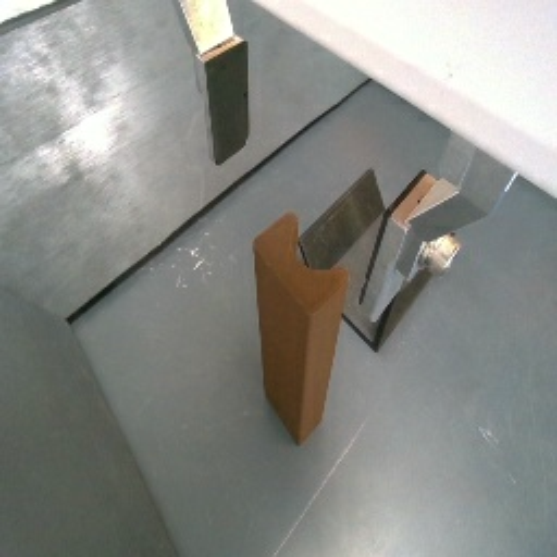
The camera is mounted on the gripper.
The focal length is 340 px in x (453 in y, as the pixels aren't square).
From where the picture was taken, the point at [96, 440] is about 264mm away.
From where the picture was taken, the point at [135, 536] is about 232mm away.
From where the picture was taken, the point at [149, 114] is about 374mm away.
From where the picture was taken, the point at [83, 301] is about 340mm away.
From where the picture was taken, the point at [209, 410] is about 299mm away.
